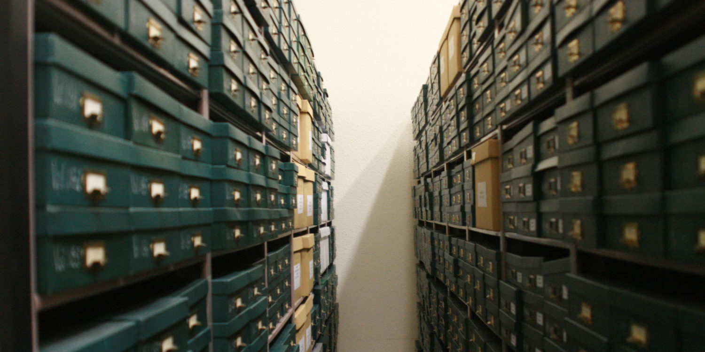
What depth does the camera see the metal shelf at pixel (109,284) at, in cm? 97.0 cm
I want to know how far the box lid at pixel (77,63) is from the metal shelf at pixel (109,284). (in cm) 44.2 cm
